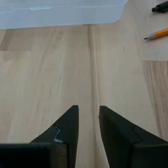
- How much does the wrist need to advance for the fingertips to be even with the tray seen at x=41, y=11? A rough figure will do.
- 13 cm
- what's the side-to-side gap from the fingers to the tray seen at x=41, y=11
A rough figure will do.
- left 6 cm
